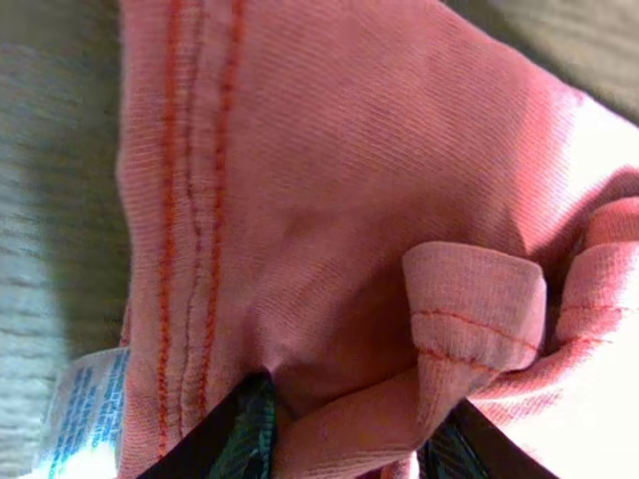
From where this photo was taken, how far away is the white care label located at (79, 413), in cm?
That's 8.6 cm.
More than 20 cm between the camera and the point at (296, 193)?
no
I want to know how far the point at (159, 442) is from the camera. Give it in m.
Its depth is about 0.086 m.
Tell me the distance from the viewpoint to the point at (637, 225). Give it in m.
Estimated at 0.097 m.
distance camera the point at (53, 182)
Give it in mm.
Approximately 78 mm.
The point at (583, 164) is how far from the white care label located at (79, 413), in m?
Somewhere around 0.119 m.
